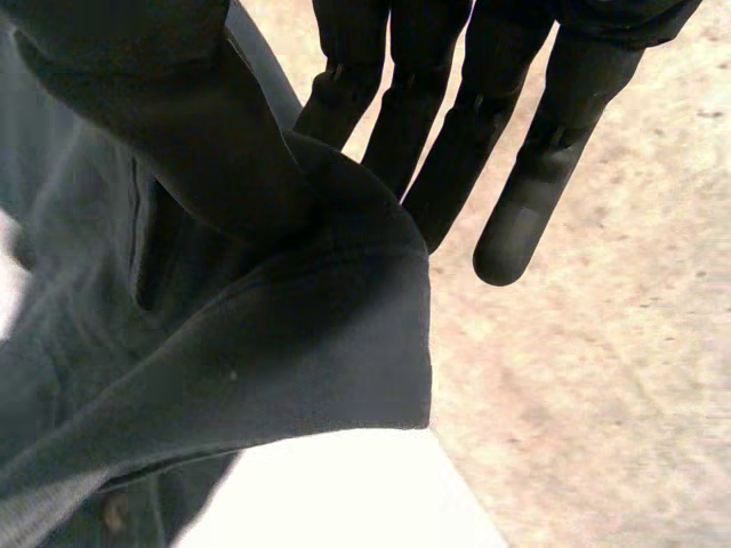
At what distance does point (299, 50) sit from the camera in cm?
80.0

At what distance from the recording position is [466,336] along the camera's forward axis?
703mm

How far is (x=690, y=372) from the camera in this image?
0.584 m

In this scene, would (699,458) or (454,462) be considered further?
(454,462)

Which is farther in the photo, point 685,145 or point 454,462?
point 454,462

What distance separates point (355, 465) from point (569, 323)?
359 millimetres

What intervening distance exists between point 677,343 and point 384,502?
0.434 metres

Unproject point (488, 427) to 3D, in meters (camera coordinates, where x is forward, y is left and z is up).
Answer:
(0.696, -0.197, -0.244)

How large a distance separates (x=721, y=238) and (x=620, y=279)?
0.123 meters

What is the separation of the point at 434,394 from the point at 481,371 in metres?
0.087

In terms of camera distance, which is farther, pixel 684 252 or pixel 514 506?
pixel 514 506

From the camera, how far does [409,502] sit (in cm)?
56.7

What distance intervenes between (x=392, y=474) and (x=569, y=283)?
0.359 m

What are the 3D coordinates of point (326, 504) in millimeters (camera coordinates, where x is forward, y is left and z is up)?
(454, 36, -237)

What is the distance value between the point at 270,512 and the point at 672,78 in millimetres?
693

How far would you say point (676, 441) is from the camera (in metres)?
0.594

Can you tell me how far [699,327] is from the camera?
22.74 inches

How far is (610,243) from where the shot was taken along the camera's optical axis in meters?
0.615

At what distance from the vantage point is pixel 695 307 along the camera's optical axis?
578 mm

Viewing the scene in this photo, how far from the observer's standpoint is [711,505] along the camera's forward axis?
0.582m

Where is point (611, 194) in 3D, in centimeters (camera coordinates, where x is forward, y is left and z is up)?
(61.1, -34.2, 10.4)
